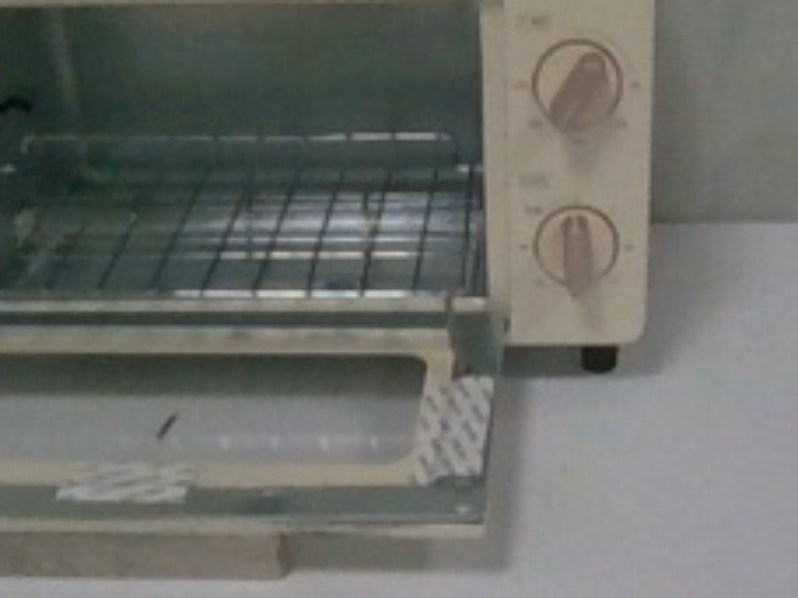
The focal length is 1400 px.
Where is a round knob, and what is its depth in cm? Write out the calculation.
Pixel: (575, 78)
Opposite edges: (539, 103), (617, 64)
Apparent size = sqrt((617 - 539)^2 + (103 - 64)^2) = 87 px
True size ≈ 3.6 cm
Distance from the camera = focal length * true size / apparent size = 1400 * 3.6 / 87 = 57.9 cm
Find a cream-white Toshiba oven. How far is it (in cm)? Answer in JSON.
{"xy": [225, 169], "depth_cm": 78.4}
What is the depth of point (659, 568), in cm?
54.5
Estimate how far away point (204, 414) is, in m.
0.608
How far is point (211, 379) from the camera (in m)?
0.635
